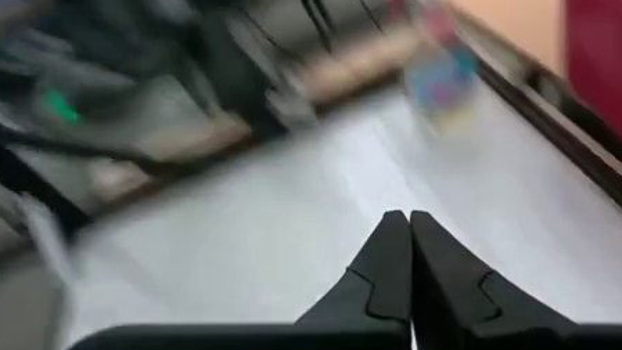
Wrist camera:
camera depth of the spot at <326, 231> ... 61.6 cm
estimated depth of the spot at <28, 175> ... 73.3 cm
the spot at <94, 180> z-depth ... 86.0 cm
